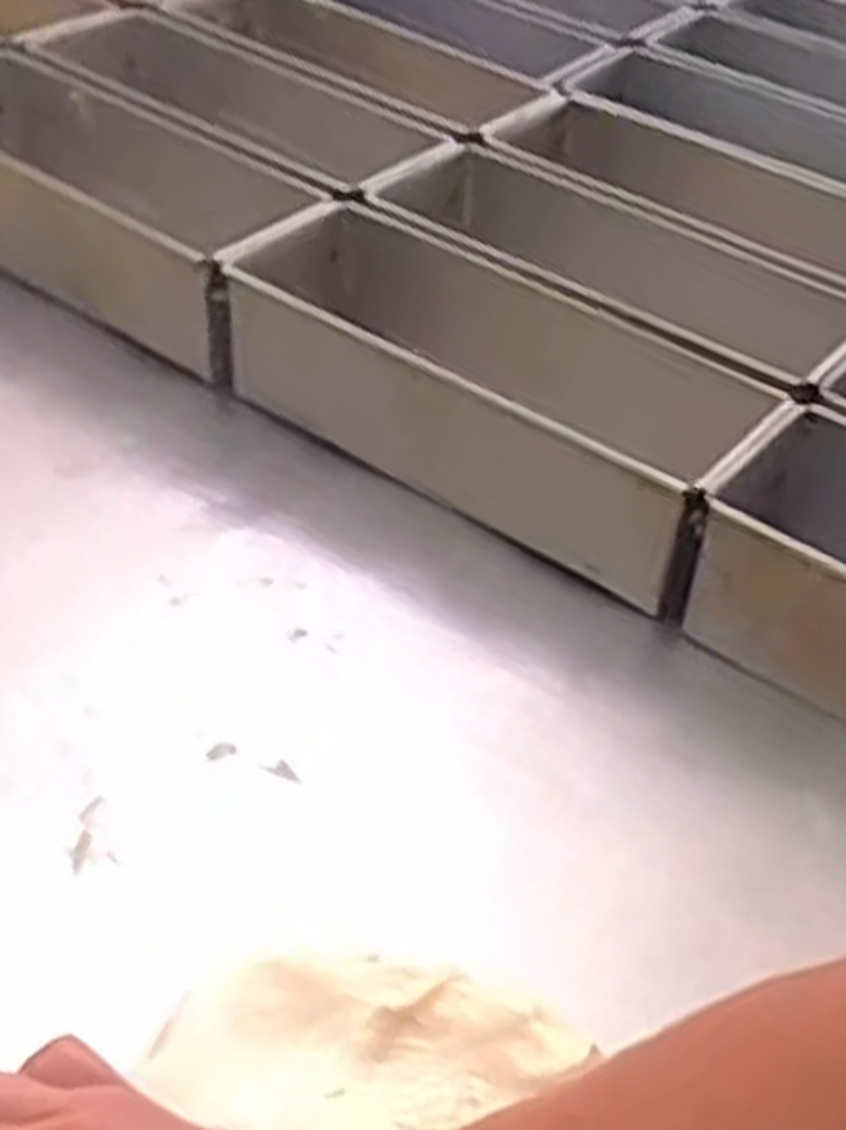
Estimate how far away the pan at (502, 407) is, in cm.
76.7
